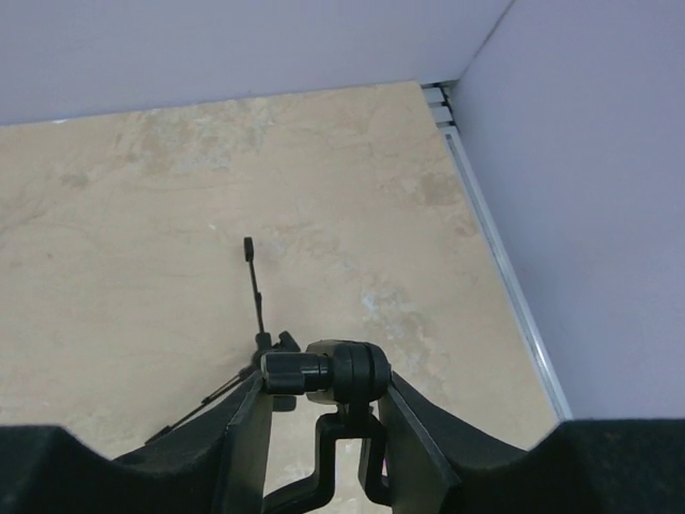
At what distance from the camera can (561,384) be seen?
53.6 centimetres

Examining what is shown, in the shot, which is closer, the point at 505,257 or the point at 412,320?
the point at 412,320

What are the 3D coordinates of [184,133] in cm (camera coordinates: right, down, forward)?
(-16.5, -12.9, 48.2)

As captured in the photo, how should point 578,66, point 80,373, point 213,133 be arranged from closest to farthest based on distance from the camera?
point 80,373
point 578,66
point 213,133

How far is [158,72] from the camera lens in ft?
1.449

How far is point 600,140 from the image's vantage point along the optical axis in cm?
42.9

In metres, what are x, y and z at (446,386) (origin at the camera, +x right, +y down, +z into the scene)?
(0.103, 0.128, 0.461)

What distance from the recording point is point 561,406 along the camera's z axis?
0.508 metres

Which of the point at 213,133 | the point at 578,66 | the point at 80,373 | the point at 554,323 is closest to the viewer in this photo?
the point at 80,373

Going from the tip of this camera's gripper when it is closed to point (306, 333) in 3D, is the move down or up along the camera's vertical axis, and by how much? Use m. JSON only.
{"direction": "down", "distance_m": 0.036}

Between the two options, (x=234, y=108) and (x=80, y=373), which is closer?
(x=80, y=373)

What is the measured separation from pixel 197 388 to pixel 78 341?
4.32 inches

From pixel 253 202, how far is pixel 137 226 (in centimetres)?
11.3

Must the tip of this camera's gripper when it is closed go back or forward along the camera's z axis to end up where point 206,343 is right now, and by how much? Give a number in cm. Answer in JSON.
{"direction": "forward", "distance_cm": 27.3}

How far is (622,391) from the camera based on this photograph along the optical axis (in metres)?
0.462

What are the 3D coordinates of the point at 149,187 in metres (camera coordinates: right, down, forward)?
(-0.191, -0.068, 0.453)

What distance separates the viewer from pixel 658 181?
0.386 m

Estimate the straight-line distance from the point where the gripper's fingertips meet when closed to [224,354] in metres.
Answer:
0.297

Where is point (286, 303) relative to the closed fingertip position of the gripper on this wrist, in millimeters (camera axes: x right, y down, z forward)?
(-49, 7, 304)

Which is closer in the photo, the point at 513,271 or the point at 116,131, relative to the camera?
the point at 116,131

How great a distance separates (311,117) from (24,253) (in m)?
0.318

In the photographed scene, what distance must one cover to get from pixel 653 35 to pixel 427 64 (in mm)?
246

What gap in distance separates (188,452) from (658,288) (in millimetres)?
446

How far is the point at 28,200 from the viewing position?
1.381 ft

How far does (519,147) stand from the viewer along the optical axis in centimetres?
53.0

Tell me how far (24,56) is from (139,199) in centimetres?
14.7

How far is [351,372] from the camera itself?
0.408ft
